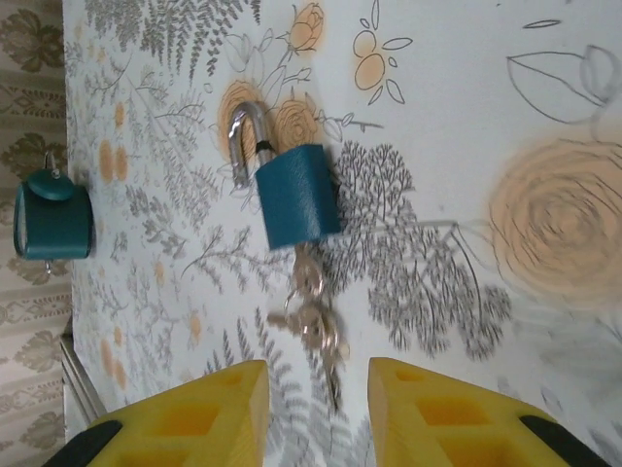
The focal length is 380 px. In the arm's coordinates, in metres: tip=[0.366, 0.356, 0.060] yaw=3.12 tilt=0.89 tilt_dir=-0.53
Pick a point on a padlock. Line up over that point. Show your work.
Padlock: at (294, 187)
Where the gripper would land: (418, 335)
Gap right in the picture ≈ -0.041 m
Gap up in the picture ≈ 0.050 m
Picture right, in the arm's axes = (cos(yaw), sin(yaw)) = (cos(3.12), sin(3.12)) = (-1.000, 0.022)
Picture up, in the arm's axes = (-sin(yaw), cos(yaw)) = (-0.022, -1.000)
Move = gap right × picture right + gap up × picture up = -0.041 × (-1.000, 0.022) + 0.050 × (-0.022, -1.000) = (0.040, -0.051) m
New position = tip + move = (0.366, 0.356) + (0.040, -0.051) = (0.406, 0.305) m
Length of the move = √(0.040² + (-0.051)²) = 0.065 m
Lined up already (within 0.02 m)? 0.065 ≥ 0.02, so no
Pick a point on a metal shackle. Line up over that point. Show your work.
Metal shackle: at (249, 109)
Where the gripper would land: (418, 335)
Gap right in the picture ≈ -0.077 m
Gap up in the picture ≈ 0.086 m
Picture right, in the arm's axes = (cos(yaw), sin(yaw)) = (cos(3.12), sin(3.12)) = (-1.000, 0.022)
Picture up, in the arm's axes = (-sin(yaw), cos(yaw)) = (-0.022, -1.000)
Move = gap right × picture right + gap up × picture up = -0.077 × (-1.000, 0.022) + 0.086 × (-0.022, -1.000) = (0.075, -0.088) m
New position = tip + move = (0.366, 0.356) + (0.075, -0.088) = (0.441, 0.268) m
Length of the move = √(0.075² + (-0.088)²) = 0.116 m
Lined up already (within 0.02 m)? 0.116 ≥ 0.02, so no
